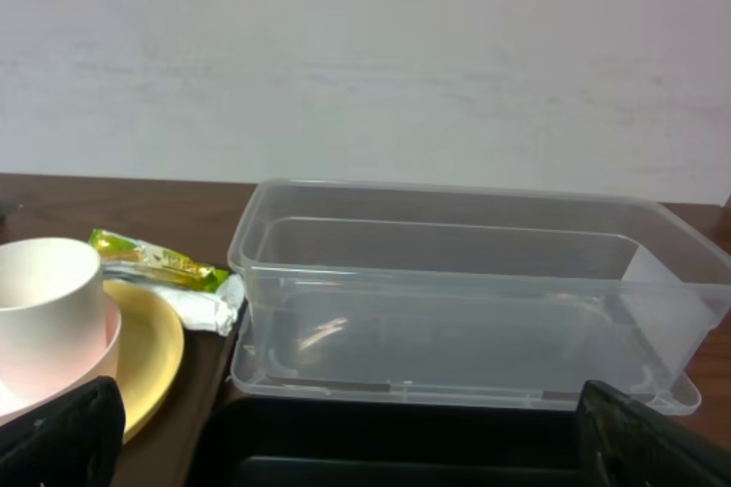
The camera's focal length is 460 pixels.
Starting from the middle of the photo, should the arm slide left or right to avoid the white cup? Answer in JSON.
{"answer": "right"}
Swinging the camera right or left would put the white cup closer to the centre of view. Which is it? Answer in JSON.
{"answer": "left"}
